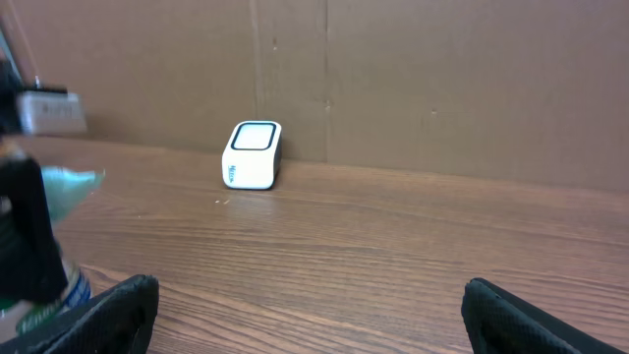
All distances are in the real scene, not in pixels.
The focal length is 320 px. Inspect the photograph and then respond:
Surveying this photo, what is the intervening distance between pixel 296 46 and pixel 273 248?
366 mm

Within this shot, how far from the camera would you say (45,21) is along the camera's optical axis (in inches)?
28.54

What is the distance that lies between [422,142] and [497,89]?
14.3cm

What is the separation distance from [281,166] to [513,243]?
0.406m

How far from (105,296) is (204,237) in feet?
1.208

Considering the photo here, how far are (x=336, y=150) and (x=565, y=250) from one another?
38.8cm

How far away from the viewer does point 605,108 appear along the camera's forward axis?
47.4 cm

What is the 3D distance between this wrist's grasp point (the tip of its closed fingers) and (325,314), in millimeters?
239

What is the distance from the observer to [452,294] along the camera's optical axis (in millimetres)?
330

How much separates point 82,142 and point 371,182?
731 mm

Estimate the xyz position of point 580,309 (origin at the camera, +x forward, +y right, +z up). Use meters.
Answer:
(0.309, 0.262, -0.130)

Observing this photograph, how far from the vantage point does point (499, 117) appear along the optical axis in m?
0.522

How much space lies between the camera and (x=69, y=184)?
0.597ft

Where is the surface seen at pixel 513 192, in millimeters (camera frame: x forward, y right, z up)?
(525, 335, -27)

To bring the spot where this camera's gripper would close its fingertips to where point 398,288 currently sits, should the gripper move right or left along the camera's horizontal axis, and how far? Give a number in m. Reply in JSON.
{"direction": "right", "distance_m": 0.093}

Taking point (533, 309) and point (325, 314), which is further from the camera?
point (325, 314)

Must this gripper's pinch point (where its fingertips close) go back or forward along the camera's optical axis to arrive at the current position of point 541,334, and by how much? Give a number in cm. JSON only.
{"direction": "back", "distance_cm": 3.1}

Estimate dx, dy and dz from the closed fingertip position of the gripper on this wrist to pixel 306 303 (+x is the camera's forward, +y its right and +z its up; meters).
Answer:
(0.229, -0.006, -0.095)

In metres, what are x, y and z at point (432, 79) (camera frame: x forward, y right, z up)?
(0.528, 0.201, 0.160)

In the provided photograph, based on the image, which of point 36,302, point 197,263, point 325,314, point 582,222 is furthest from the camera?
point 582,222

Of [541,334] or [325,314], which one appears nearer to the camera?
[541,334]

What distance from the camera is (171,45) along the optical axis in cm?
65.0

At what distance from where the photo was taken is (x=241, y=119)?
26.44 inches

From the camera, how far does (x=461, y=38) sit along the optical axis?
49.1cm

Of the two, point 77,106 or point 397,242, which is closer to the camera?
point 77,106

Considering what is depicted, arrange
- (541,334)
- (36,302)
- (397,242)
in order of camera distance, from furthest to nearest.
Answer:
(397,242) > (36,302) > (541,334)

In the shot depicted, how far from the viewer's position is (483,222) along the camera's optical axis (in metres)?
0.446
